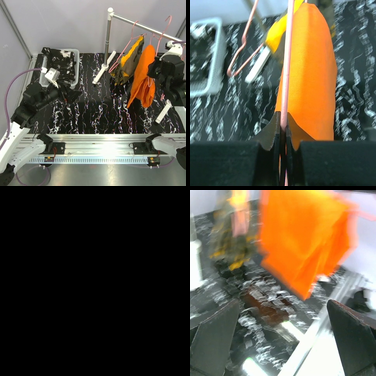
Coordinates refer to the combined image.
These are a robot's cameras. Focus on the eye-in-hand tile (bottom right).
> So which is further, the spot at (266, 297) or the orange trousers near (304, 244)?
The spot at (266, 297)
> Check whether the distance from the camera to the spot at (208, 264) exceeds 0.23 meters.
Yes
